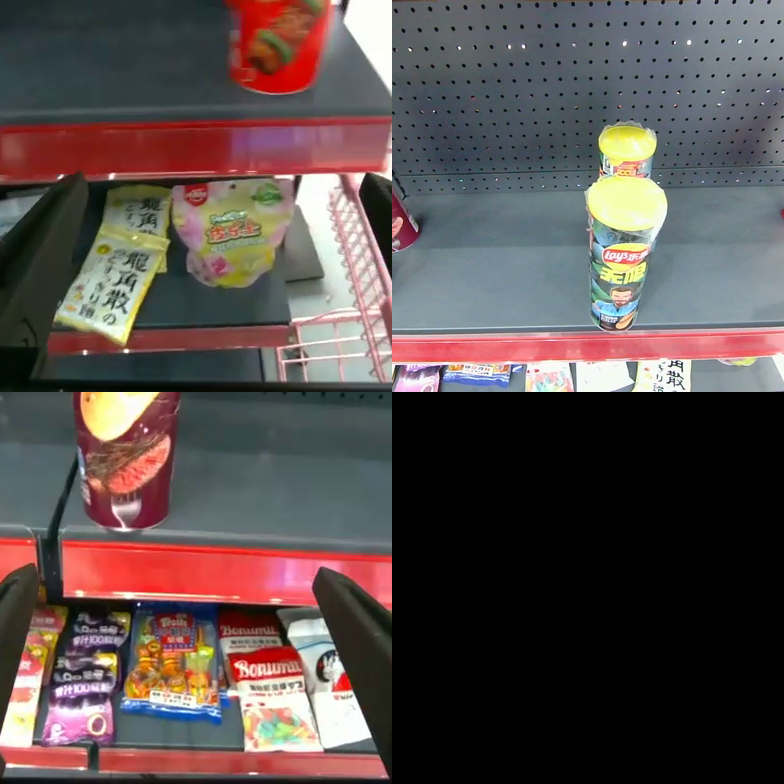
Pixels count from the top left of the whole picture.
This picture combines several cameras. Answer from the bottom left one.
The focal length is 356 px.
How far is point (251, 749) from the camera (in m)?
0.546
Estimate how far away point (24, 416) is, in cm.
38.1
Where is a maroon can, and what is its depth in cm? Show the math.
Location: (126, 457)
Endpoints: (80, 461), (172, 461)
Span in pixels = 172 - 80 = 92 px
Physical span ≈ 5.8 cm
Depth = focal length · physical span / span in pixels = 356 · 5.8 / 92 = 22.4 cm
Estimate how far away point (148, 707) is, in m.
0.553
